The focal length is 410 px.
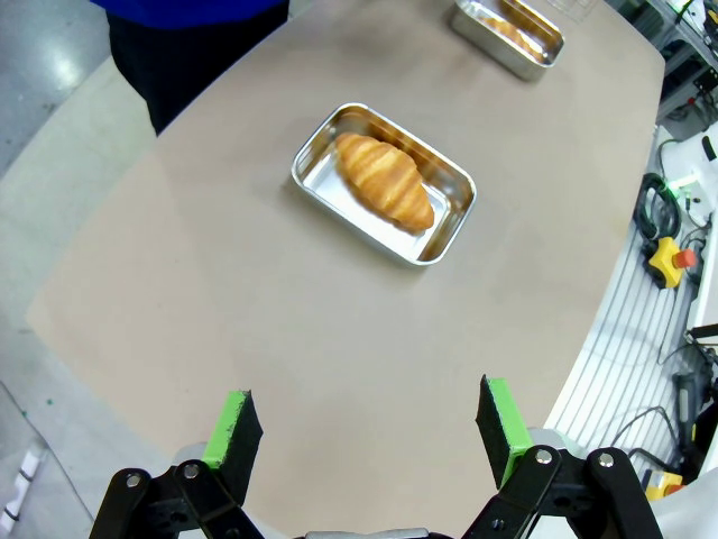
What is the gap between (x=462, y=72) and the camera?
1.775ft

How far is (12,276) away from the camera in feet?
3.850

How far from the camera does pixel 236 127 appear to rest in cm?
46.3

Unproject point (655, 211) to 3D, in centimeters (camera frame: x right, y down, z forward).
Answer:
(66.6, -14.4, 74.0)

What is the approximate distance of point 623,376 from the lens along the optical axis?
25.56 inches

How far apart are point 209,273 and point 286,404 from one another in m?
0.164

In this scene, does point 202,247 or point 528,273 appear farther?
point 528,273

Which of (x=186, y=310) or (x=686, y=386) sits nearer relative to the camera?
(x=186, y=310)

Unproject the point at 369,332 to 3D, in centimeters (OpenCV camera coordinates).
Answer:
(1.2, 6.2, 44.3)

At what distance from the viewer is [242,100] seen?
0.472 m

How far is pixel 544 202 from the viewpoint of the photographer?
0.520m

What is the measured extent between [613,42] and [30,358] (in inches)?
78.10

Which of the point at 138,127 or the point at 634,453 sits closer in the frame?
the point at 634,453

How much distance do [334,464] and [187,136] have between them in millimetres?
417

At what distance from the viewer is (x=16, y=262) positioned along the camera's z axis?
1186mm

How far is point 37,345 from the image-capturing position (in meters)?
1.149

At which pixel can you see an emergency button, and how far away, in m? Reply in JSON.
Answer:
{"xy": [671, 259], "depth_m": 0.658}

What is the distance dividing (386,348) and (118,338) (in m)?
0.299
